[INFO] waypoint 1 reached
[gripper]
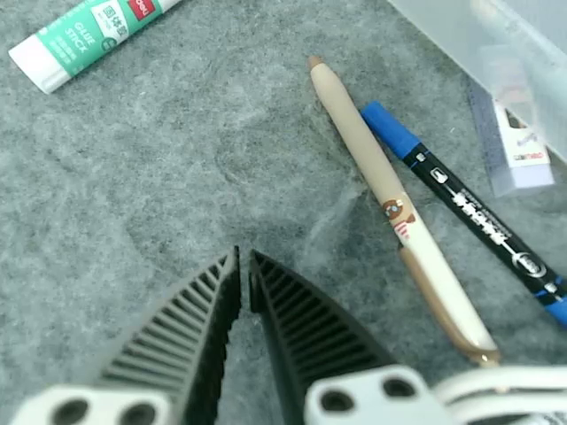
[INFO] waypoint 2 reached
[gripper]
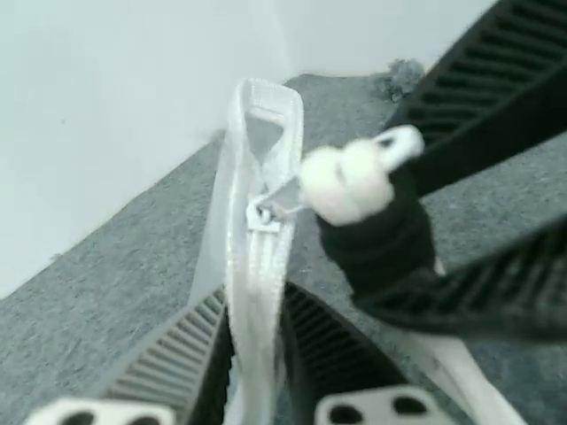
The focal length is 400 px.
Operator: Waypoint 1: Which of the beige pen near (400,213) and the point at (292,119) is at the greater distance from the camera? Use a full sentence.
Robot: Of the beige pen near (400,213) and the point at (292,119), the more distant from the viewpoint is the point at (292,119).
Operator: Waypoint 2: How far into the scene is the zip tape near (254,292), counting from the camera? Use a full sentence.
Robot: The distance between the lens and the zip tape near (254,292) is 119 millimetres.
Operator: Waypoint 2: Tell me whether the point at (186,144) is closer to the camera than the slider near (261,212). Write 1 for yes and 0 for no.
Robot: 0
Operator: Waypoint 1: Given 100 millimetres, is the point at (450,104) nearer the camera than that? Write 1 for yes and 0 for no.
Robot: 0
